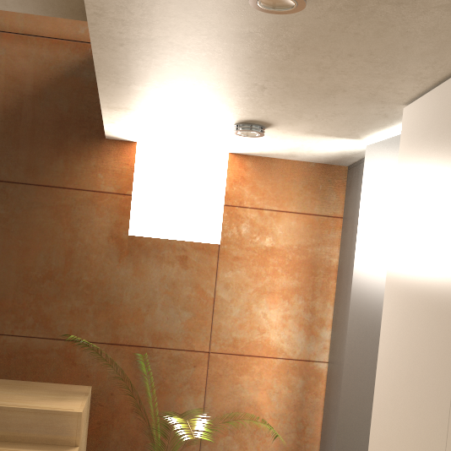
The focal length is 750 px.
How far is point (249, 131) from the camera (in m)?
4.075
